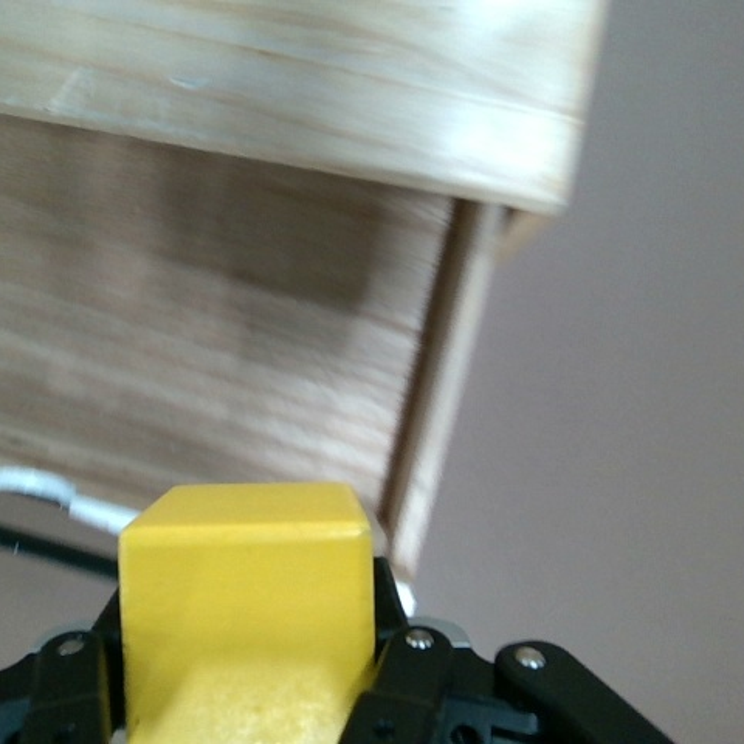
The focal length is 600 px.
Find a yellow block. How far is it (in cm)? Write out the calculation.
Location: (245, 580)
Edges: (121, 613), (372, 613)
Size in pixels = 372 - 121 = 251 px
Real size ≈ 4.9 cm
Distance = focal length * real size / size in pixels = 600 * 4.9 / 251 = 11.7 cm
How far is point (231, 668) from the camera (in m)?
0.115
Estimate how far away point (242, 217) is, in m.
0.307
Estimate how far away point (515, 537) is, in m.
0.406
